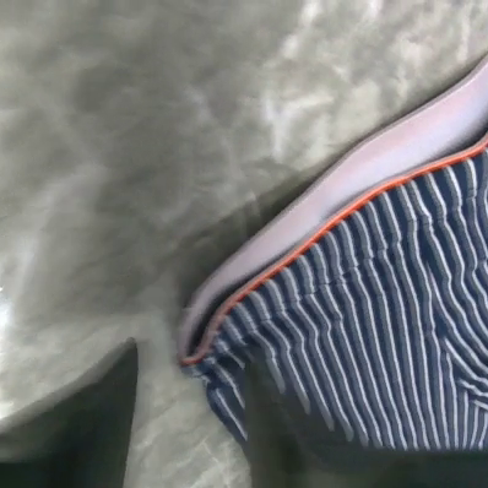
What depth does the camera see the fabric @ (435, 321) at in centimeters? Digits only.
21

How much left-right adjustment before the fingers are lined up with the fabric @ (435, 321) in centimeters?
right: 10

